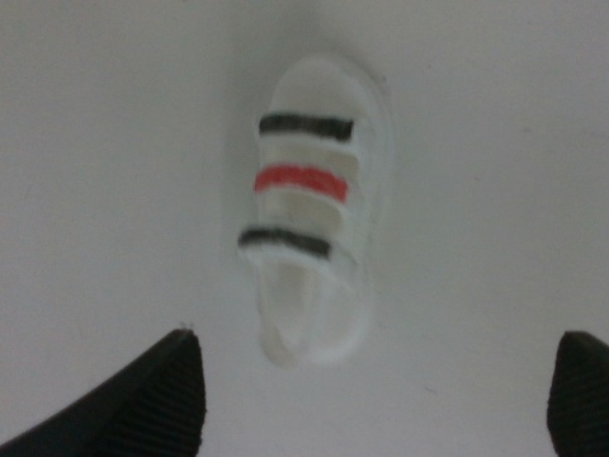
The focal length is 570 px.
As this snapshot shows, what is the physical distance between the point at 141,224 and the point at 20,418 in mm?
159

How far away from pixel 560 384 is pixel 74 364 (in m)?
0.285

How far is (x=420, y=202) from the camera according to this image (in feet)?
0.752

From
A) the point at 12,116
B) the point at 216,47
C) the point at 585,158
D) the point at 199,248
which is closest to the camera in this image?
the point at 585,158

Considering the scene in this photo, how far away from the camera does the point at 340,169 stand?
0.215 meters

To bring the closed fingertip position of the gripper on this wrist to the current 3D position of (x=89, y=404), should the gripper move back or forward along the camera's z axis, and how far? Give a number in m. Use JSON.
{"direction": "back", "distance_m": 0.030}

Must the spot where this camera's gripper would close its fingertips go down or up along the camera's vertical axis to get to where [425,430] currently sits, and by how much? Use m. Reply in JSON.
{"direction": "down", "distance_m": 0.054}

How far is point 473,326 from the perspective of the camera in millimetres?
228

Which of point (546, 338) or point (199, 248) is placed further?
point (199, 248)

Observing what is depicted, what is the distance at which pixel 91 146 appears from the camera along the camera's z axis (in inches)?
11.68

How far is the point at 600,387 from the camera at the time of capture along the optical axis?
0.097 meters

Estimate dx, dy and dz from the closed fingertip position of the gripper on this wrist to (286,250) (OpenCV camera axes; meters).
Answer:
(-0.020, -0.025, 0.088)

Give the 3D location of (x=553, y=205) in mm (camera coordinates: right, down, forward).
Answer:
(92, -9, 207)

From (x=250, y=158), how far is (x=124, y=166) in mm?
72

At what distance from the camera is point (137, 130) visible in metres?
0.283

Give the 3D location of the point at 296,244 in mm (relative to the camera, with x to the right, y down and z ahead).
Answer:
(-3, 6, 203)

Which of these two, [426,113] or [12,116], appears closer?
[426,113]

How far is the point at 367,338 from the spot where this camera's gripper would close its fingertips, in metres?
0.132

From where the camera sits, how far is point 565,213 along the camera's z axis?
0.206m

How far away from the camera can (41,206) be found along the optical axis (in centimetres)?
31.9

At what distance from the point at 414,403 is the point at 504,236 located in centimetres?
8.2

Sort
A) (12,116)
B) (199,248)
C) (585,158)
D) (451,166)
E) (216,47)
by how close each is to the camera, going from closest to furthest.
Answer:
1. (585,158)
2. (451,166)
3. (216,47)
4. (199,248)
5. (12,116)

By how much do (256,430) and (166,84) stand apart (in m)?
0.171

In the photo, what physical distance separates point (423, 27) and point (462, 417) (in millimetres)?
158

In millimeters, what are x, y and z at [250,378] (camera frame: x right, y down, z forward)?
(-26, 73, 279)

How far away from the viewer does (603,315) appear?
8.10 inches

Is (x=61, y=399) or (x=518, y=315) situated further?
(x=61, y=399)
